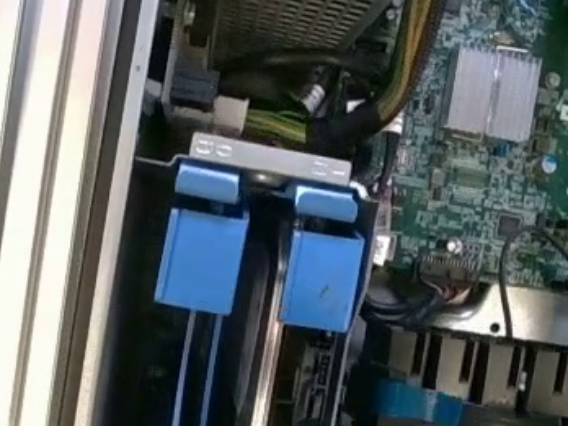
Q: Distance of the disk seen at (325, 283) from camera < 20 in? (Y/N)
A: Y
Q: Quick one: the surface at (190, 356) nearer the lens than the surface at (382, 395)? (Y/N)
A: Y
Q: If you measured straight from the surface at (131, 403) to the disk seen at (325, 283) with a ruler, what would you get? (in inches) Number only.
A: 3.5
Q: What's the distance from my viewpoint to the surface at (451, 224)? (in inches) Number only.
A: 12.9
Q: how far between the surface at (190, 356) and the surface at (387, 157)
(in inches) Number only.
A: 4.7
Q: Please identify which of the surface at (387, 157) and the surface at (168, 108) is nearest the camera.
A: surface at (168, 108)
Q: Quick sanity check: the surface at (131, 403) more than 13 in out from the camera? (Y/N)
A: N
